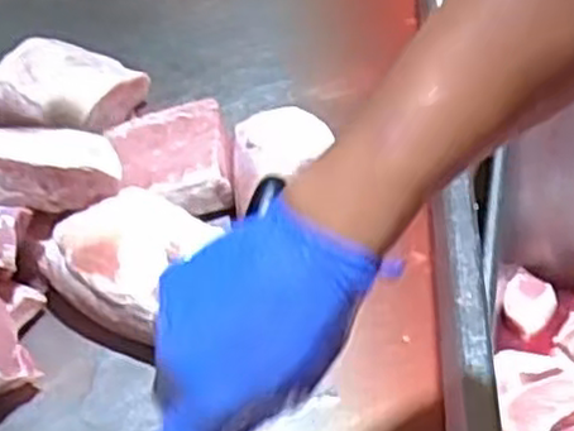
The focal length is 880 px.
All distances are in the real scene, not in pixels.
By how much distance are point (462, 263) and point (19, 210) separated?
39.9cm

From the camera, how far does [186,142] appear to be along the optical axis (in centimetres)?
91.6

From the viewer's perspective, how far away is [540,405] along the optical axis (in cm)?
118.5

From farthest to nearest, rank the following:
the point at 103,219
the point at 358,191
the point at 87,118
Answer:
the point at 87,118 → the point at 103,219 → the point at 358,191

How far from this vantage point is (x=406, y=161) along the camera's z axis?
391 mm

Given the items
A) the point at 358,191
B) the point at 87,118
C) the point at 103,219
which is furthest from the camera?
the point at 87,118

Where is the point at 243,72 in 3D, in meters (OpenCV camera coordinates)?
(-0.053, -0.178, 1.127)

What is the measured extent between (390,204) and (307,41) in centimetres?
76.3

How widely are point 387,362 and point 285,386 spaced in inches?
13.99

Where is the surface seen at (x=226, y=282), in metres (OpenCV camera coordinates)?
(-0.027, 0.031, 0.406)

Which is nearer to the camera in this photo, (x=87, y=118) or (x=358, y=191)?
(x=358, y=191)

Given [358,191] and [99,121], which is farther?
[99,121]

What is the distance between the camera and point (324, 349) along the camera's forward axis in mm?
396

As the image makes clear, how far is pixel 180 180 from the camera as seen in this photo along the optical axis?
2.905 ft

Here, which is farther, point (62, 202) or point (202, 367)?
point (62, 202)

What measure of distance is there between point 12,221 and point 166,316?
40.2 cm

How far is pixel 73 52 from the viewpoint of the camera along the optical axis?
106.7 cm

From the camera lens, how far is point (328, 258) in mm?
383

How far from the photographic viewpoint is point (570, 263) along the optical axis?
4.659 ft

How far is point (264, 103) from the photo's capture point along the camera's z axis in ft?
3.47

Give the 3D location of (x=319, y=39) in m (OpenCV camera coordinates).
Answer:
(0.043, -0.221, 1.127)

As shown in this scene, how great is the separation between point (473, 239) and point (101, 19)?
0.95 meters

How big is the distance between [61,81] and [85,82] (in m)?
0.03
